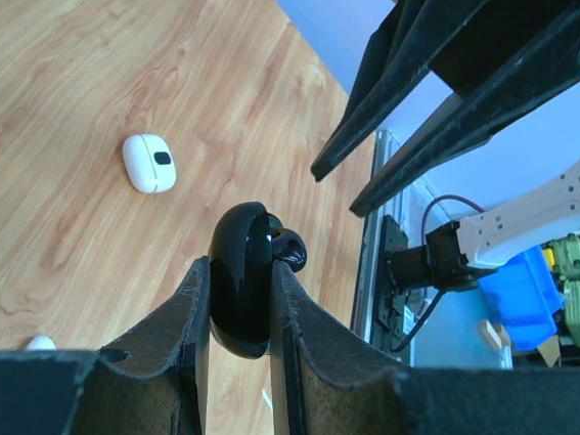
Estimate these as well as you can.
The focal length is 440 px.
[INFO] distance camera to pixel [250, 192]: 50 centimeters.
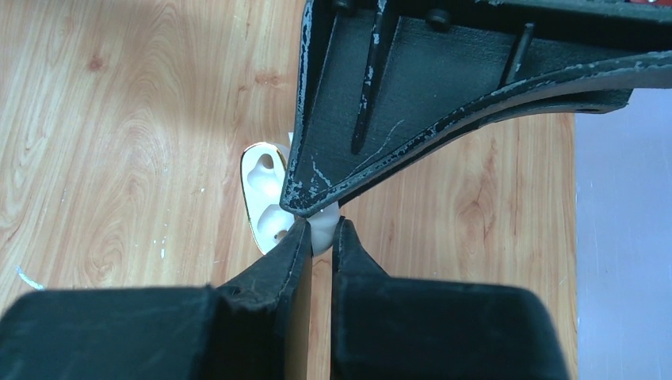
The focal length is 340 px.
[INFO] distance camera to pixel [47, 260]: 30 centimeters.
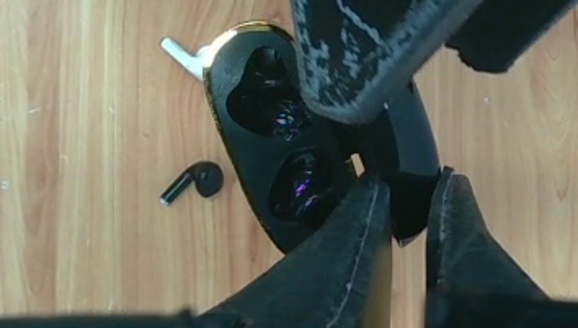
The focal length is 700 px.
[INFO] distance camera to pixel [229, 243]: 38 centimeters.
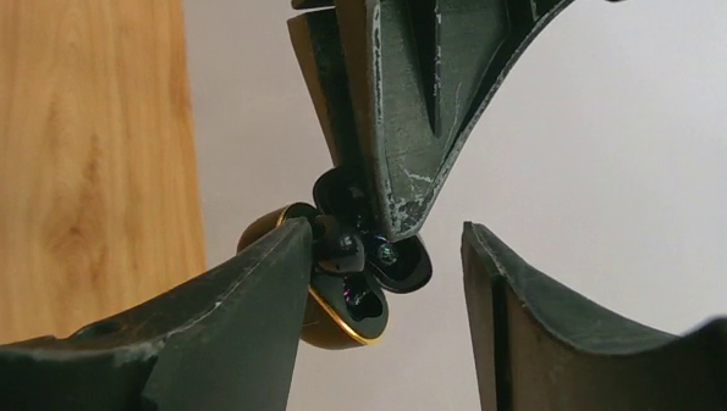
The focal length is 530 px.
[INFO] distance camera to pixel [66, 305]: 42 centimeters.
